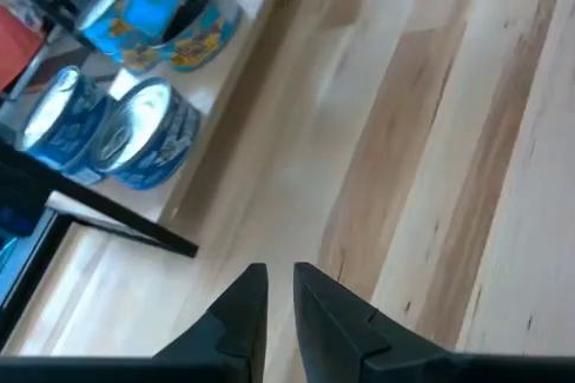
If the gripper needs to retreat from the silver lid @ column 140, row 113, does it go left or right from the camera's viewpoint?
right
Would panning the wrist camera slightly right bring the silver lid nearer the image centre?
no
Say the blue-labelled tin @ column 140, row 152 is blown rightward. Does it drift toward the middle or the edge of the image?
the middle
